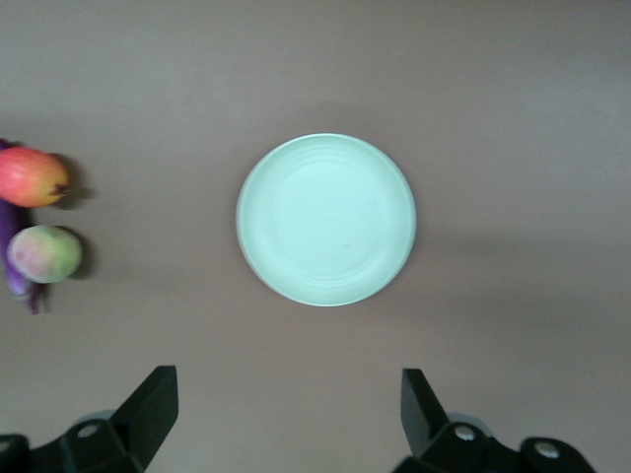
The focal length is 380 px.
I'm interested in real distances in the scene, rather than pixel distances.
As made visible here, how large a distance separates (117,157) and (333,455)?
547 mm

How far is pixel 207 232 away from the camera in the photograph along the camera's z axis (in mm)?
533

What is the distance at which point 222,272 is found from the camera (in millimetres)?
544

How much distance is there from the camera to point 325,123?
0.49 m

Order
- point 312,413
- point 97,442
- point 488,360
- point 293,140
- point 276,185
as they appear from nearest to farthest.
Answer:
point 97,442
point 293,140
point 276,185
point 488,360
point 312,413

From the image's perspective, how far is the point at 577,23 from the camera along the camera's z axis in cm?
44.1

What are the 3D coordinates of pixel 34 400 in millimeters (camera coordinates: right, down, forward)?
(-465, 266, 619)

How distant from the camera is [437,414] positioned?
115 mm

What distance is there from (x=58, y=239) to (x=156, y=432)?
484 millimetres

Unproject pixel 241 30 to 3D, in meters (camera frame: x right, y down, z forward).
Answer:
(-0.096, -0.259, 0.471)

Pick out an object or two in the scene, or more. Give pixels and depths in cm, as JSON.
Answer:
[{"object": "red fruit", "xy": [32, 176], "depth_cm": 46.8}, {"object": "eggplant", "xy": [8, 222], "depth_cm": 52.1}, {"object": "green plate", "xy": [325, 219], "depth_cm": 51.1}]

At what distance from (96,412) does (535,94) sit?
2.593 feet

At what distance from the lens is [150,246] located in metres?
0.55

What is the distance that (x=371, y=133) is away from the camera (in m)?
0.49

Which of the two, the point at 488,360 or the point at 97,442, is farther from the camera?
the point at 488,360

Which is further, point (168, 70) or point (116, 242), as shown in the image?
point (116, 242)

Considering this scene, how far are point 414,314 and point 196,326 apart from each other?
1.044ft

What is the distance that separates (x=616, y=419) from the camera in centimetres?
54.0
